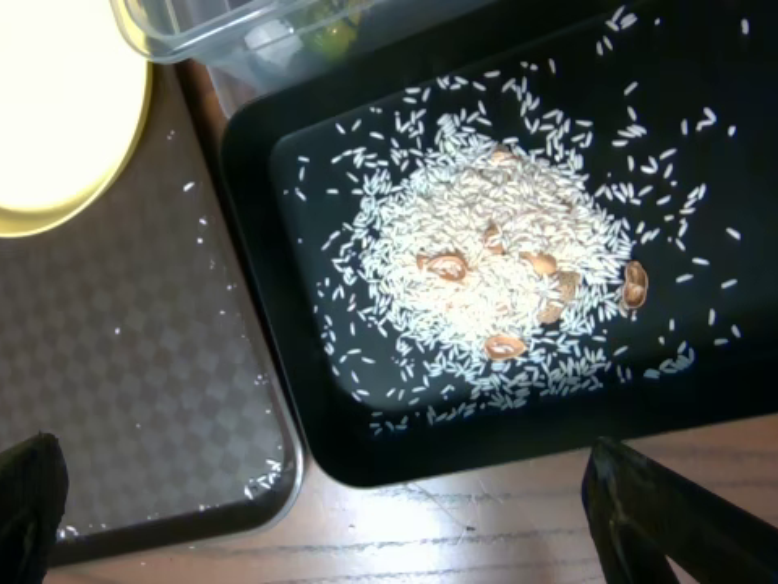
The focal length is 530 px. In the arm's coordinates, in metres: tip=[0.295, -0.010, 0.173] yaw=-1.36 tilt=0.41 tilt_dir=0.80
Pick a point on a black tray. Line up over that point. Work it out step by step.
Black tray: at (760, 73)
Where the gripper would land: (403, 329)
Offset right in the picture ~ 0.147 m
Offset up in the picture ~ 0.117 m
Picture right, in the arm's axes = (cos(yaw), sin(yaw)) = (cos(-1.36), sin(-1.36)) = (0.209, -0.978)
Picture up, in the arm's axes = (-sin(yaw), cos(yaw)) = (0.978, 0.209)
Move = offset right * picture right + offset up * picture up = 0.147 * (0.209, -0.978) + 0.117 * (0.978, 0.209) = (0.145, -0.119) m
Goal = tip + move = (0.295, -0.010) + (0.145, -0.119) = (0.440, -0.129) m
Length of the move = sqrt(0.145**2 + (-0.119)**2) = 0.188 m
Lined up already (within 0.02 m)? 0.188 >= 0.02, so no
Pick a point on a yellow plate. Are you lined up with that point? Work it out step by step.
Yellow plate: at (10, 80)
Where the gripper would land: (403, 329)
Offset right in the picture ~ -0.232 m
Offset up in the picture ~ 0.138 m
Picture right, in the arm's axes = (cos(yaw), sin(yaw)) = (cos(-1.36), sin(-1.36)) = (0.209, -0.978)
Picture up, in the arm's axes = (-sin(yaw), cos(yaw)) = (0.978, 0.209)
Move = offset right * picture right + offset up * picture up = -0.232 * (0.209, -0.978) + 0.138 * (0.978, 0.209) = (0.086, 0.256) m
Goal = tip + move = (0.295, -0.010) + (0.086, 0.256) = (0.381, 0.246) m
Length of the move = sqrt(0.086**2 + 0.256**2) = 0.270 m
Lined up (within 0.02 m)? 0.270 >= 0.02, so no
